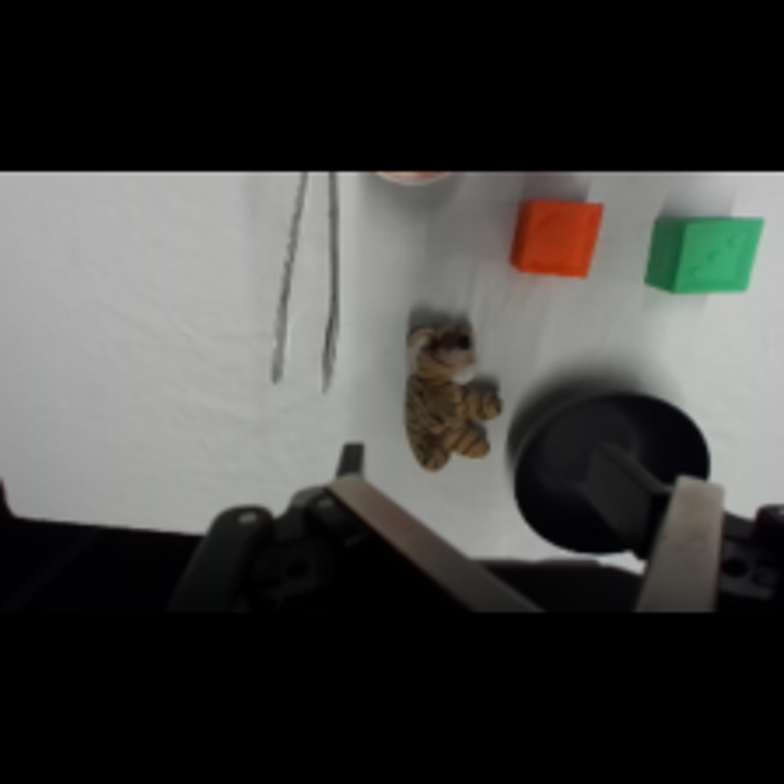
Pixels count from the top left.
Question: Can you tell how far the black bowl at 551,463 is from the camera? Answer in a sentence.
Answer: From the lens, the black bowl at 551,463 is about 443mm away.

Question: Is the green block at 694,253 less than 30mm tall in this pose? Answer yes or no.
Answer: no

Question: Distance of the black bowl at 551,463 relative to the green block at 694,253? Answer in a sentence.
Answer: The direct distance between the green block at 694,253 and the black bowl at 551,463 works out to 226mm.

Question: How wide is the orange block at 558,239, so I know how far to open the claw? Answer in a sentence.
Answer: A gripper closing on the orange block at 558,239 needs an opening of about 56mm.

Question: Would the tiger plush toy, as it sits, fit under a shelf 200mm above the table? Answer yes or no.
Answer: yes

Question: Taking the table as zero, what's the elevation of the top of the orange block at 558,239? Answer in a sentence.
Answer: Measured up from the table, the highest point of the orange block at 558,239 is at 49mm.

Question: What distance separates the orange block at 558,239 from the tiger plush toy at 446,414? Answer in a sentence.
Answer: Measured in 3D, the distance from the orange block at 558,239 to the tiger plush toy at 446,414 is 165mm.

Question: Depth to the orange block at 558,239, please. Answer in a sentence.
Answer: Measured from the camera, the orange block at 558,239 is 330mm away.

